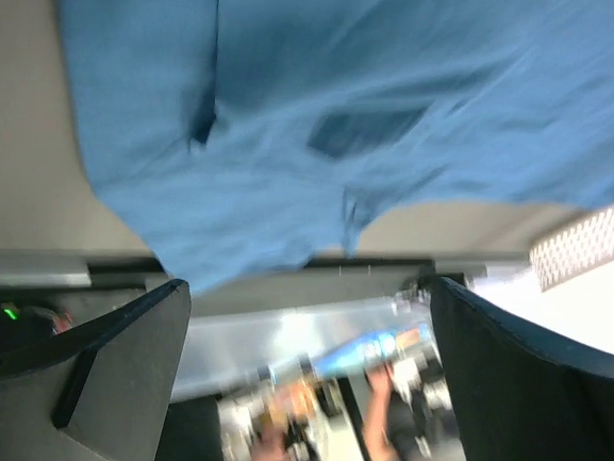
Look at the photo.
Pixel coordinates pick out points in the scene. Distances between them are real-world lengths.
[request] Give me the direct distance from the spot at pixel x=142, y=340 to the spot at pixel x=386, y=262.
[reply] The distance separating the spot at pixel x=142, y=340 and the spot at pixel x=386, y=262 is roughly 16.7 inches.
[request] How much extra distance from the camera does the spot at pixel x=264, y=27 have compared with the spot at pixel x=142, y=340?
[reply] The distance from the camera to the spot at pixel x=264, y=27 exceeds that to the spot at pixel x=142, y=340 by 2.9 inches.
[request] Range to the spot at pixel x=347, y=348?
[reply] The camera sees the spot at pixel x=347, y=348 at a depth of 32.0 inches.
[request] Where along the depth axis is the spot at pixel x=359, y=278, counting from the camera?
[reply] Relative to the camera, the spot at pixel x=359, y=278 sits at a depth of 20.4 inches.
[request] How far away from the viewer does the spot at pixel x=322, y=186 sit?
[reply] The depth of the spot at pixel x=322, y=186 is 12.4 inches.
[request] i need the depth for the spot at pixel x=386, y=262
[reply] Looking through the camera, the spot at pixel x=386, y=262 is about 20.0 inches away.
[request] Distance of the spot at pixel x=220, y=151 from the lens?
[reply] The estimated depth of the spot at pixel x=220, y=151 from the camera is 9.7 inches.
